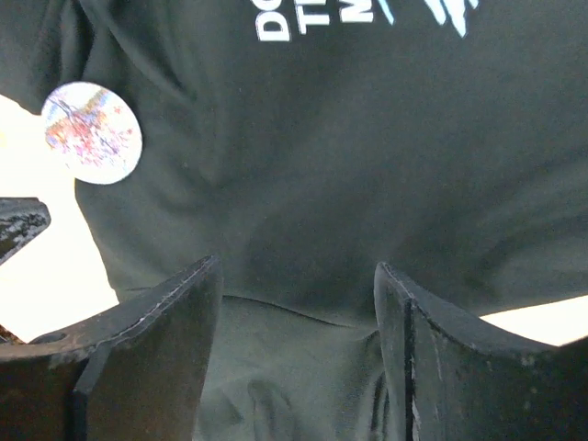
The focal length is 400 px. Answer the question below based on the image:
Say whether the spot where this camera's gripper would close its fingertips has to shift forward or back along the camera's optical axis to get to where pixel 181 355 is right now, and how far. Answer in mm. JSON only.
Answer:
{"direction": "back", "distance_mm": 45}

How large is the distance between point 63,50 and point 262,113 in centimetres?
10.2

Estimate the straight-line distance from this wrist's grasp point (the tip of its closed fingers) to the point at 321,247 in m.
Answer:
0.04

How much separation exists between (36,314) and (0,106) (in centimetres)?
12.2

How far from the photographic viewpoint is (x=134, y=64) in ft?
0.60

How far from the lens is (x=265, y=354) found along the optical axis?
0.21 m

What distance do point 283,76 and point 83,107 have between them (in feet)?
0.32

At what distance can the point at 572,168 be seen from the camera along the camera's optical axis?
14.5cm

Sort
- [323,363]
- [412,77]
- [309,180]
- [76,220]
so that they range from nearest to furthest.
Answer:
[412,77] → [309,180] → [323,363] → [76,220]

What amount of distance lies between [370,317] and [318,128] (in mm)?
89

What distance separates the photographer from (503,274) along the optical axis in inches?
6.39

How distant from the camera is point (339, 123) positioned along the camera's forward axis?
165mm

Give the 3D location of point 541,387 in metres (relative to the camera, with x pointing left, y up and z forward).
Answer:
(-0.027, -0.018, 0.042)

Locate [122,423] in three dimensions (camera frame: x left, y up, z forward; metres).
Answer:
(0.032, -0.038, 0.075)

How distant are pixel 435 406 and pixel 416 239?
10.8cm

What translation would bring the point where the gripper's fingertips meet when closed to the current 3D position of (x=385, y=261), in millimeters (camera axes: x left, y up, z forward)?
(-40, -1, 26)

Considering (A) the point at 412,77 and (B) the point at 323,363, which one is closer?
(A) the point at 412,77

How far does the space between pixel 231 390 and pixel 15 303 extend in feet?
0.48

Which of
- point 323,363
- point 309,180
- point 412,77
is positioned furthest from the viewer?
point 323,363

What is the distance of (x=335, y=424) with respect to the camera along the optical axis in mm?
204

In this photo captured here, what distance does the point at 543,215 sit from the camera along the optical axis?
0.500ft

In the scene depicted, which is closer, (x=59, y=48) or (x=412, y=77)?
(x=412, y=77)

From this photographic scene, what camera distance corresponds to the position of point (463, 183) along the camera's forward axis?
15.8 centimetres

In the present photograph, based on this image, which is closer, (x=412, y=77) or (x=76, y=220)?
(x=412, y=77)

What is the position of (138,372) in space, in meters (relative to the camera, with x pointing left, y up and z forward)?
(0.031, -0.031, 0.081)

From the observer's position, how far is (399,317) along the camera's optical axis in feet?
0.32

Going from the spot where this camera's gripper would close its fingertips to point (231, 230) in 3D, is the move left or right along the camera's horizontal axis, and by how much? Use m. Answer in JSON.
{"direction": "left", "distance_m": 0.031}
